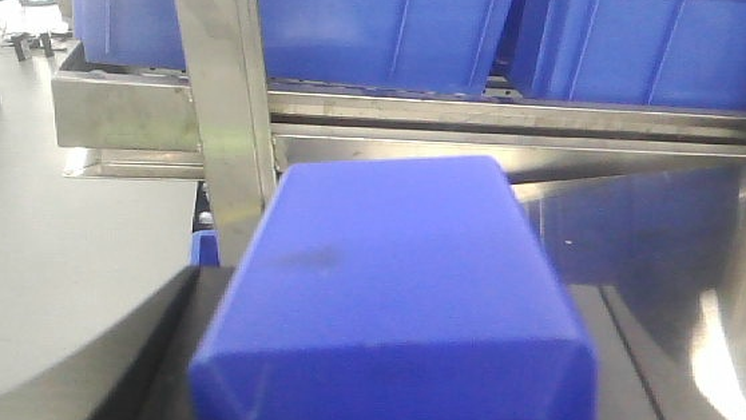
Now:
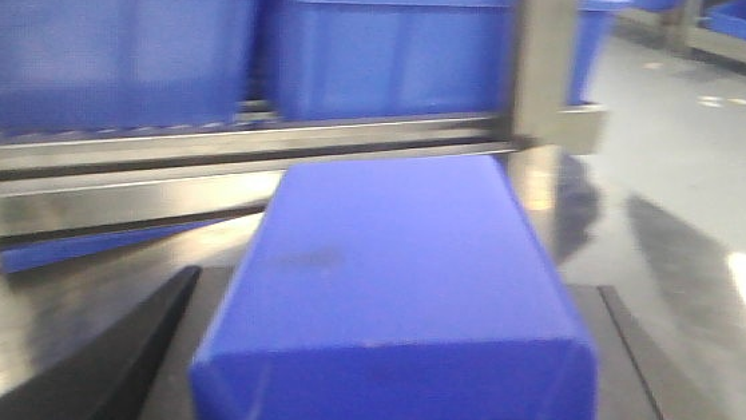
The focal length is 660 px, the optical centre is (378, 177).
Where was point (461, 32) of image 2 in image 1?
[735, 23]
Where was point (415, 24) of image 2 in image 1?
[685, 10]
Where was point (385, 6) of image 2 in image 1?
out of view
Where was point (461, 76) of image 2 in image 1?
[725, 70]
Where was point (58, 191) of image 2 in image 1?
[331, 140]
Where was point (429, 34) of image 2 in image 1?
[699, 21]
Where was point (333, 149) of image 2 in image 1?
[579, 131]
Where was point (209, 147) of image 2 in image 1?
[461, 115]
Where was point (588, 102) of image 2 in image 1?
out of view
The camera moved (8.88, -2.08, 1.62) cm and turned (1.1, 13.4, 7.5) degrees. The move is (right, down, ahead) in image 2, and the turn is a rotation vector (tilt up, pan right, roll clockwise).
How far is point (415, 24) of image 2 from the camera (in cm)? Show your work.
Match in image 1: (685, 10)
Lens distortion: small
Corrected for the turn = (685, 10) rotated by (-1.1, -13.4, -7.5) degrees = (491, 9)
Shift in x = 491 - 415 = 76 px
Pixels from centre = 491 - 378 = 113 px
Depth = (focal length * move right - pixels from centre * move ahead) / shift = (660 * 8.88 - 113 * 1.62) / 76 = (5860.8 - 183.06) / 76 = 5677.74 / 76 = 74.7 cm
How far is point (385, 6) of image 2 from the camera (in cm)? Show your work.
Match in image 1: out of view, so can't triangulate
Depth ≈ 73.0 cm
